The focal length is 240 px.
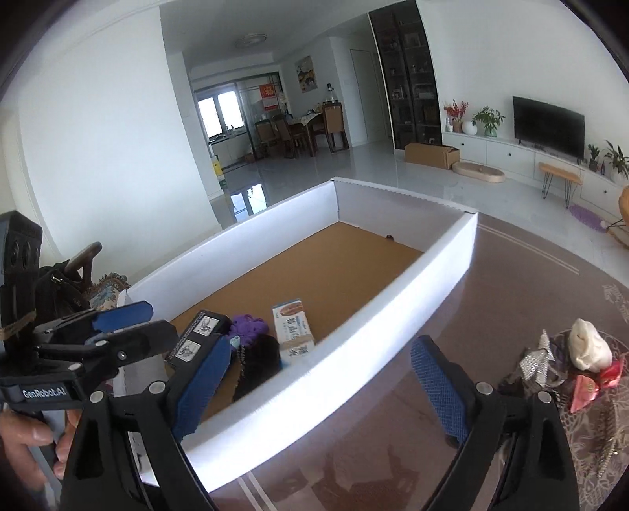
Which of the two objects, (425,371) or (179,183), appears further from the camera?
(179,183)

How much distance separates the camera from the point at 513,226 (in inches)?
14.94

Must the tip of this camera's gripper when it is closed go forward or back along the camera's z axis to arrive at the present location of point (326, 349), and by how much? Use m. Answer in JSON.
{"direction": "forward", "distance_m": 0.021}

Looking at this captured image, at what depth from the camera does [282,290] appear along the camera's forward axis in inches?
14.11

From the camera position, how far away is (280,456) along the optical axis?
0.173m

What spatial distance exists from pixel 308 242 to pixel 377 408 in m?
0.324

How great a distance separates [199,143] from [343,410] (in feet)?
10.361

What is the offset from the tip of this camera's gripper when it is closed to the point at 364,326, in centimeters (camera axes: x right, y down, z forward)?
(3.1, 0.2, 3.1)

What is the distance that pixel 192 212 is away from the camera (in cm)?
153.9

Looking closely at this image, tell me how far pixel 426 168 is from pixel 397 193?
8.122 feet

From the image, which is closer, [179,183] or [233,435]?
[233,435]

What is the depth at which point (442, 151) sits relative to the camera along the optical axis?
6.955ft

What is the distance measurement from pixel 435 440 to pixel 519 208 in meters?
2.041

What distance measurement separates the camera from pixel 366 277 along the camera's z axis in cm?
34.3

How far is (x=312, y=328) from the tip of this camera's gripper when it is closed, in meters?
0.160

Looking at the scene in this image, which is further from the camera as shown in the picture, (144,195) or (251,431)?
(144,195)

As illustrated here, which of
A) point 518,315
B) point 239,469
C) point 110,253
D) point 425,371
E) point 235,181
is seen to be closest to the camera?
point 425,371

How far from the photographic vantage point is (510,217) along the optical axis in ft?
4.291

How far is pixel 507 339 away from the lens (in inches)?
8.27

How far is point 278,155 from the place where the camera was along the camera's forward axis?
14.600ft

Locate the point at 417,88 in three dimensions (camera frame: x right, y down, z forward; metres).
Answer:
(1.223, -2.233, 2.165)

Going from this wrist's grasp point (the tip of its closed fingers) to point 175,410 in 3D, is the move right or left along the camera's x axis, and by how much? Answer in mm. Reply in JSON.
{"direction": "left", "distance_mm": 46}

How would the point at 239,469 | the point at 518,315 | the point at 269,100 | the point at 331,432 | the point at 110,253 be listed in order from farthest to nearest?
the point at 269,100 > the point at 110,253 > the point at 518,315 > the point at 331,432 > the point at 239,469

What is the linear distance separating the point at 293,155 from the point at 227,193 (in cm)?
152.5

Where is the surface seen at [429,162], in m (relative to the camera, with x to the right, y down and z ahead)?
(1.252, -1.211, 2.328)

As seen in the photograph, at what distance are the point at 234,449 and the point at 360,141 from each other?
4520 mm

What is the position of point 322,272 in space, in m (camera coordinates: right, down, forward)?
(0.008, 0.003, 0.375)
